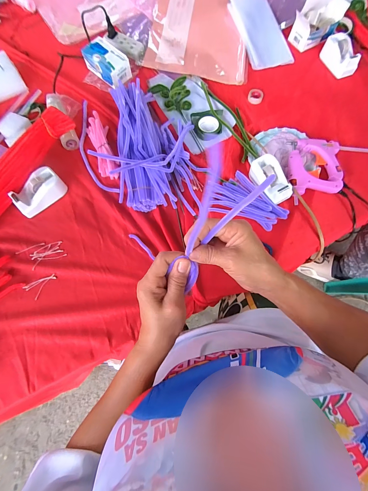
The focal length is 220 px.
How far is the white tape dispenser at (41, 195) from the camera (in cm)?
45.3
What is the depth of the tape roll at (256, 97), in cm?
55.8
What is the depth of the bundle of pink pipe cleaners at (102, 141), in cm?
49.5
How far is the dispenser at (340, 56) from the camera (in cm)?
57.7
